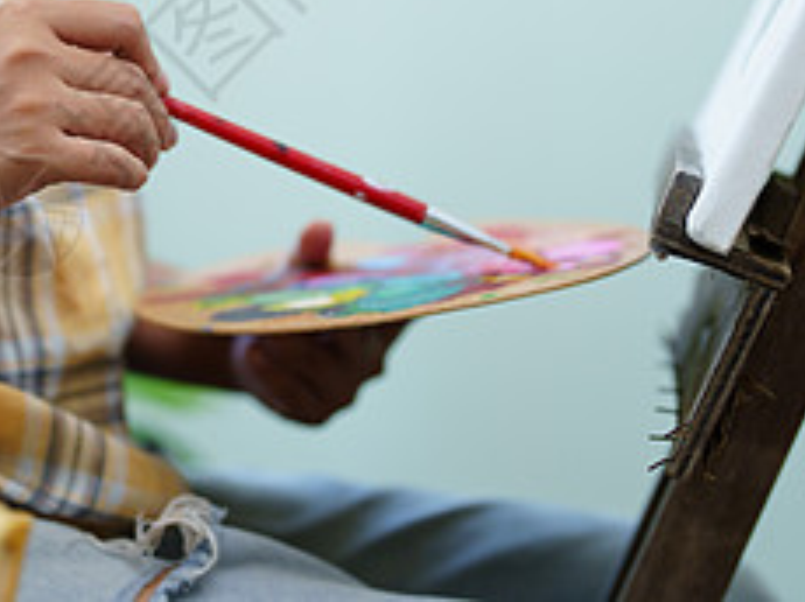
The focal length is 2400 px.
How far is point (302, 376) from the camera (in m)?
1.16
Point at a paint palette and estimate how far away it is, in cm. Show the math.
Position in the image: (390, 281)
Opposite edges: (138, 313), (645, 246)
Size in pixels = √((645 - 138)² + (313 - 246)²) = 511 px
Physical size ≈ 21.5 cm
Depth = focal length · physical size / size in pixels = 2400 · 21.5 / 511 = 101.0 cm
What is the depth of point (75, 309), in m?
1.07
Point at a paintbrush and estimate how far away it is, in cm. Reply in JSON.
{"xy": [313, 169], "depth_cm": 94.9}
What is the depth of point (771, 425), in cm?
84.4
